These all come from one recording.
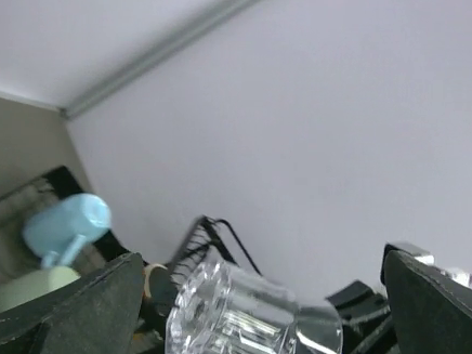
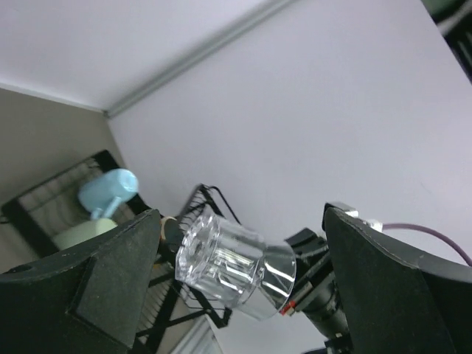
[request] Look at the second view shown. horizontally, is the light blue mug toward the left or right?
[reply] left
